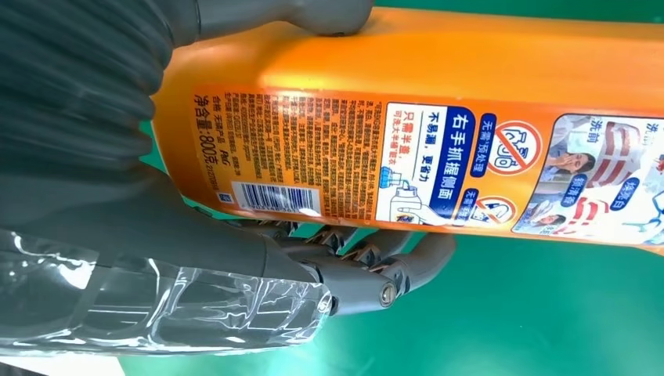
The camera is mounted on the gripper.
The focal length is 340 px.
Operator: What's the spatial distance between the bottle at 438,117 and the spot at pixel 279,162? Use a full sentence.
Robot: The vector from the bottle at 438,117 to the spot at pixel 279,162 has a length of 5.1 centimeters.
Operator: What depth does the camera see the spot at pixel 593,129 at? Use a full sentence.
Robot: From where the picture was taken, the spot at pixel 593,129 is about 9.2 centimeters away.
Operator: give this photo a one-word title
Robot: grasp
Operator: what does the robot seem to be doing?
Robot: gripping an orange bottle
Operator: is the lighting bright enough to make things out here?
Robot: yes, it's brightly lit, with some glare on the shiny surfaces.
